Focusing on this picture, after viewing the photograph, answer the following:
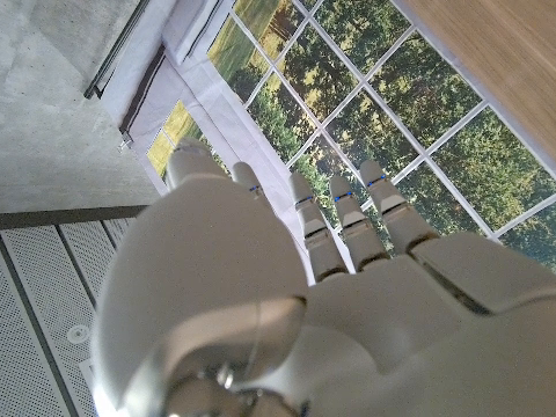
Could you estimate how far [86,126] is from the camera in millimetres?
1154

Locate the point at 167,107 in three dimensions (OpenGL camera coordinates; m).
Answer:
(-0.336, 0.289, -0.860)

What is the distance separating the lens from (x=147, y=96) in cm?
89.7

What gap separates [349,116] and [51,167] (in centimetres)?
126.9

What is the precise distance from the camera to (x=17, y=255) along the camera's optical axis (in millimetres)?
1196

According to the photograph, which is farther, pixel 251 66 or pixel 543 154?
pixel 251 66

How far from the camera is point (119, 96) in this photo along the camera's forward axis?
0.961 m

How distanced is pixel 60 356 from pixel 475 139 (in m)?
1.489

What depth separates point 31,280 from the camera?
46.12 inches

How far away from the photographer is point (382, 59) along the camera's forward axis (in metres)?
0.527

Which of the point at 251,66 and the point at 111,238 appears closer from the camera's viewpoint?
the point at 251,66

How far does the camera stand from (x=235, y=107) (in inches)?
28.80

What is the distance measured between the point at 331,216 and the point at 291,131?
21.9 cm

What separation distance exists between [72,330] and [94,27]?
1.042 metres

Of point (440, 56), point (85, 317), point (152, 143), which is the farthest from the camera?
point (85, 317)

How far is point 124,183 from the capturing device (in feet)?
5.040

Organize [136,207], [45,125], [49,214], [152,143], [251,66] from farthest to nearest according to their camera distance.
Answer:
[136,207] > [49,214] > [45,125] > [152,143] > [251,66]

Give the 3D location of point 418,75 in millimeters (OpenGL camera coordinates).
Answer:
(283, 244, -493)

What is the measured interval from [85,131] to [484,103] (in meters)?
1.367

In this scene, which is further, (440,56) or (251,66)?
(251,66)

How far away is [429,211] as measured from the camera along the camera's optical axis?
50.7cm

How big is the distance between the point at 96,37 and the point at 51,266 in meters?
0.894

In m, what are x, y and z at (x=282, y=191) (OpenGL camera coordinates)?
(0.015, 0.040, -0.686)
